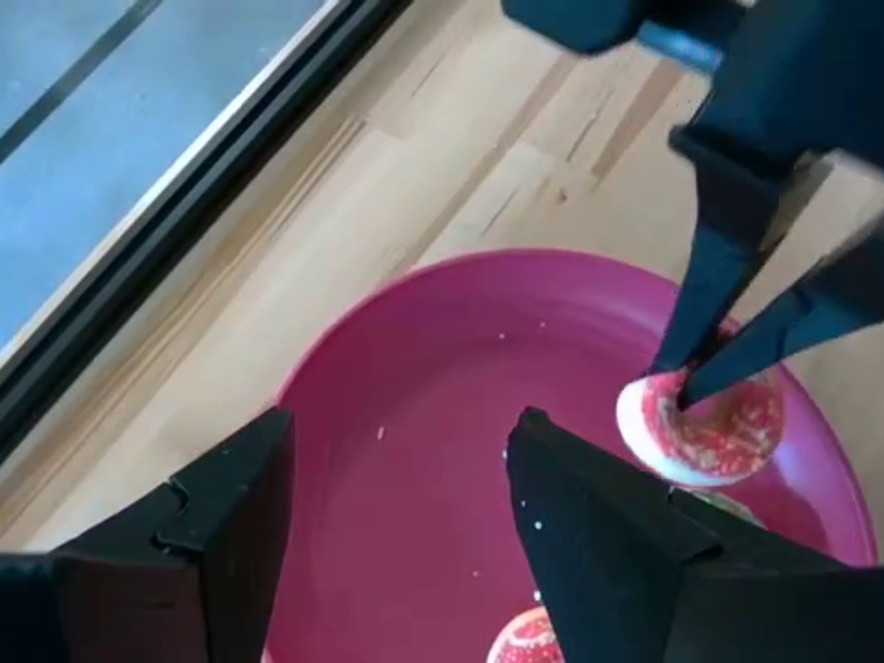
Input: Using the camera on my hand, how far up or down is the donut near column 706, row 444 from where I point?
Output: A correction of 0.031 metres down.
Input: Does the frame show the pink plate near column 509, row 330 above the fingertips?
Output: Yes.
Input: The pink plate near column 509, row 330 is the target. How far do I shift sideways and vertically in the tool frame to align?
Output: Move 0.052 metres right and 0.025 metres down.
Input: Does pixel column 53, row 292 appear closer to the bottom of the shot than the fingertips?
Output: No.
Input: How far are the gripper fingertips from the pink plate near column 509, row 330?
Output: I estimate 0.144 metres.
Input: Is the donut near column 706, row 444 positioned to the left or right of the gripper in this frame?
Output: Hmm, right.
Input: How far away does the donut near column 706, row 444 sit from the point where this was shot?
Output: Roughly 0.169 metres from the viewpoint.
